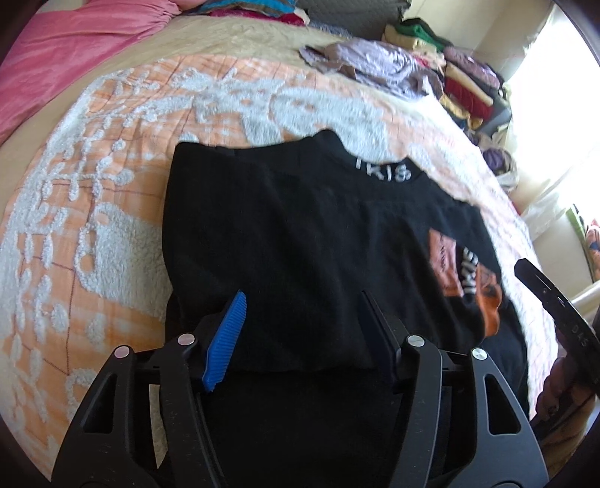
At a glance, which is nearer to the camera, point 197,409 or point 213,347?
point 197,409

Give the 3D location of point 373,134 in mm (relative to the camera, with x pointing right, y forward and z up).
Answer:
(114, 318, 162)

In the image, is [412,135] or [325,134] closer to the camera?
[325,134]

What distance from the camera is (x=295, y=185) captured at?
0.17m

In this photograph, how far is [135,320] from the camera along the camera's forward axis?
11.4 centimetres

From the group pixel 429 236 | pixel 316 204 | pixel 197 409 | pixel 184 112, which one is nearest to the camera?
pixel 197 409

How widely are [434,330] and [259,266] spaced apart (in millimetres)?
143

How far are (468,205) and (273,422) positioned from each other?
0.36m

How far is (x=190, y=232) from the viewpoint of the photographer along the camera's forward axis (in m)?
0.13

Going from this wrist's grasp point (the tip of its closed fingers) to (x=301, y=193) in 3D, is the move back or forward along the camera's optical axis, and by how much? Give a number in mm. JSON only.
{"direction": "forward", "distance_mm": 39}

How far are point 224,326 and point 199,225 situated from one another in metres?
0.07

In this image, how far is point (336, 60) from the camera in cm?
48.3

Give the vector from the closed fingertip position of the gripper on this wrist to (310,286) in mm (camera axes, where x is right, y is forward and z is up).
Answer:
(7, 4, 7)

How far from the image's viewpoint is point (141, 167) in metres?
0.17

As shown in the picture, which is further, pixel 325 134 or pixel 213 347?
pixel 325 134

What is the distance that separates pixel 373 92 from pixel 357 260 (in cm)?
51.9

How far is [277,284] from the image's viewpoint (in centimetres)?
13.1

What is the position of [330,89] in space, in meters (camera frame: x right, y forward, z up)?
(0.061, 0.380, 0.292)

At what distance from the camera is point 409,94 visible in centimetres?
58.1

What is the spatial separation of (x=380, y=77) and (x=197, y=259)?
0.68m

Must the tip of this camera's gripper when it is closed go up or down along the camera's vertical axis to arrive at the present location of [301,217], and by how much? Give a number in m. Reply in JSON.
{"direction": "up", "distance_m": 0.050}

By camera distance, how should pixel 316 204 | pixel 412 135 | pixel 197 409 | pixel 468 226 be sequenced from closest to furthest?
pixel 197 409 < pixel 316 204 < pixel 468 226 < pixel 412 135

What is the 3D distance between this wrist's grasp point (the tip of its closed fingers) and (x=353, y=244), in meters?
0.06

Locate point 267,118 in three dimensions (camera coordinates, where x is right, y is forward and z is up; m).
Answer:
(-0.039, 0.256, 0.149)

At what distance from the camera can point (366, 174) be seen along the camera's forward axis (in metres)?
0.23

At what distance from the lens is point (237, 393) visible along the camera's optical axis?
102 mm

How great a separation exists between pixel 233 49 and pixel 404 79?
0.53 meters
